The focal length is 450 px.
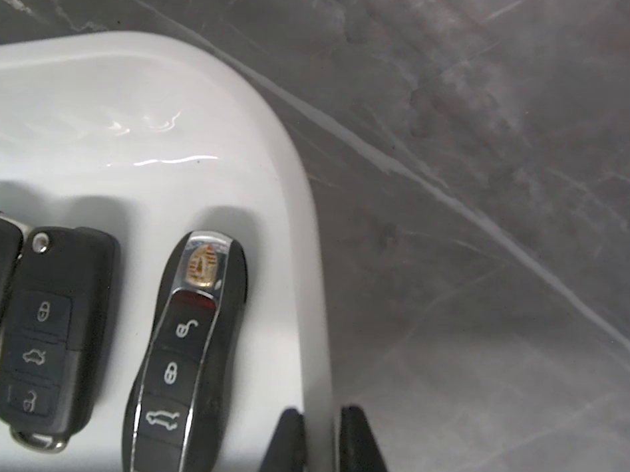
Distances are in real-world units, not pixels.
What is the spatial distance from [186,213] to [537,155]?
0.404ft

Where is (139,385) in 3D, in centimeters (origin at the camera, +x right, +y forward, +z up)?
(-5.4, 14.4, -4.2)

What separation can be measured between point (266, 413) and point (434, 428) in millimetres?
55

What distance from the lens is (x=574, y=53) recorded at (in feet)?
0.496

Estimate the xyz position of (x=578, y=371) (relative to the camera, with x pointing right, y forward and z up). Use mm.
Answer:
(83, 150, -39)

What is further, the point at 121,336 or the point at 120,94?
the point at 121,336

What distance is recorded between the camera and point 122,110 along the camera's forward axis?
13.8 cm

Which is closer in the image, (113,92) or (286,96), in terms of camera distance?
(113,92)

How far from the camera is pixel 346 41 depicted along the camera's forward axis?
0.527ft

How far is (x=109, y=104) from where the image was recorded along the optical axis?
0.133m

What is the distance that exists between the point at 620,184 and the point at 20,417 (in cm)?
20.9

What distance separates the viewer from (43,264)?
0.151 meters

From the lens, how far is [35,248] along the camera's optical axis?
0.151 metres

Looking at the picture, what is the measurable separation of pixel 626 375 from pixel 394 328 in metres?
0.072

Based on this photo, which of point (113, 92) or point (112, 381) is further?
point (112, 381)

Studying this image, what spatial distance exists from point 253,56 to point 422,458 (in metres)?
0.144

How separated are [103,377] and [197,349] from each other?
0.047 meters

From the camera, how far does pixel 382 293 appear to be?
158 millimetres

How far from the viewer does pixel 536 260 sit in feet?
0.498

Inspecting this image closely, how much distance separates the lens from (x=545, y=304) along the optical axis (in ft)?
0.496

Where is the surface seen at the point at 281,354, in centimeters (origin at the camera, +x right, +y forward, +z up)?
(-1.1, 15.6, -3.6)
